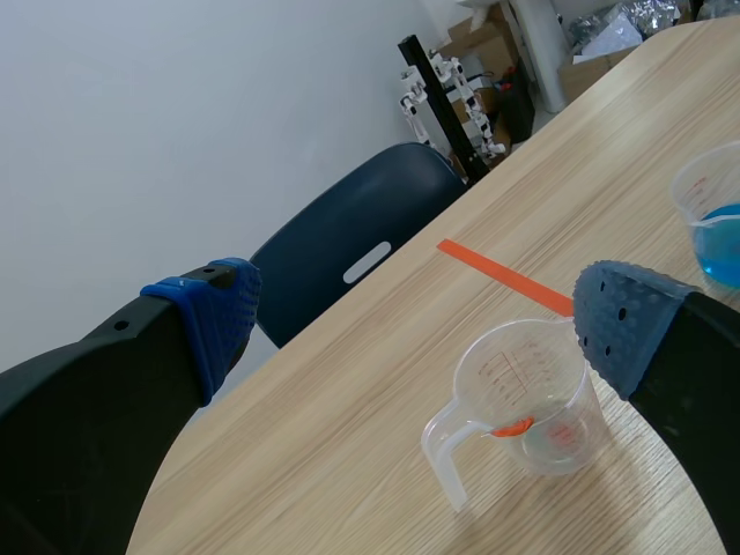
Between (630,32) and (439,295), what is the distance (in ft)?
7.002

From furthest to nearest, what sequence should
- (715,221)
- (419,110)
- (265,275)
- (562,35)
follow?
(562,35), (419,110), (265,275), (715,221)

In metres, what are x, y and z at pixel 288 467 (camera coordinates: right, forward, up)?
(-0.090, 0.477, -0.192)

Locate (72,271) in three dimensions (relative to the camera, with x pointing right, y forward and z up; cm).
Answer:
(-58.4, 87.3, 2.8)

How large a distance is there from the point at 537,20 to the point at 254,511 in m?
2.264

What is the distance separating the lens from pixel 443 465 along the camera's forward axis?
317mm

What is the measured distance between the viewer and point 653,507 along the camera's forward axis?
28.2cm

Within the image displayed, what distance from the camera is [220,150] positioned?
1169 mm

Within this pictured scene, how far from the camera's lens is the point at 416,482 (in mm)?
384

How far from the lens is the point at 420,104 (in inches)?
74.03

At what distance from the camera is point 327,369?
0.562 m

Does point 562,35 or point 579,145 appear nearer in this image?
point 579,145

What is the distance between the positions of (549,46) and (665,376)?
2.387 metres

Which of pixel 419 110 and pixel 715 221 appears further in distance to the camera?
pixel 419 110

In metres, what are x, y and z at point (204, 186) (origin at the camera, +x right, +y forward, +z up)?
(-0.419, 1.119, 0.245)

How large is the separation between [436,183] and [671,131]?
35.4 centimetres

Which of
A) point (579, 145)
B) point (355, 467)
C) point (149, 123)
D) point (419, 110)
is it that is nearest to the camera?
point (355, 467)

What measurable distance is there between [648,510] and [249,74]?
1.346 metres

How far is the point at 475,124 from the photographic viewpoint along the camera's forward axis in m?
1.980

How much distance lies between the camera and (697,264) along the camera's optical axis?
0.391 m

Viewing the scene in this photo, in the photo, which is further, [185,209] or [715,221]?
[185,209]

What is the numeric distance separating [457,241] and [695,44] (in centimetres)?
45.4

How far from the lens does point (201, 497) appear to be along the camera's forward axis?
0.515 metres
